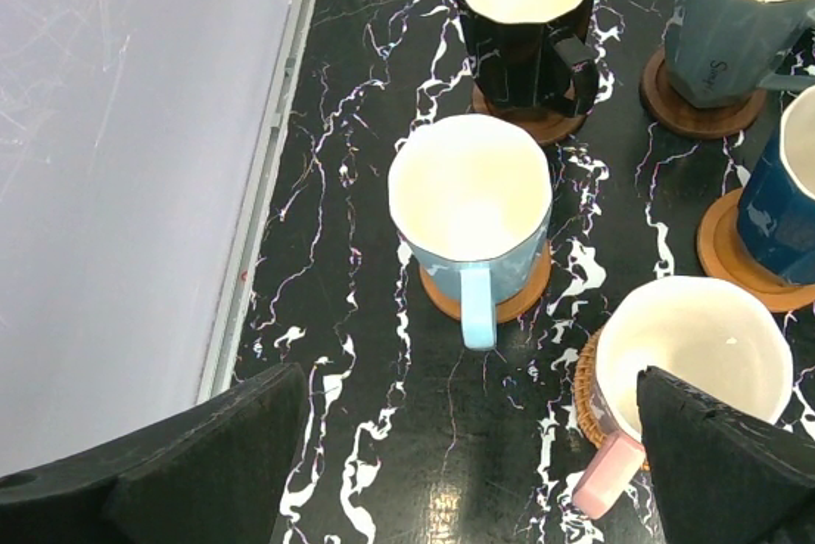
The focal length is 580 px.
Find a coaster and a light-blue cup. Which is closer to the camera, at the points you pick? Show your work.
Coaster: at (725, 258), depth ≈ 37.6 cm
Light-blue cup: at (469, 174), depth ≈ 30.8 cm
Comparison: 30.8 < 37.6
Answer: light-blue cup
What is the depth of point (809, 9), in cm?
31.3
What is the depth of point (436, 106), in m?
0.446
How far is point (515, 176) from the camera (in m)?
0.300
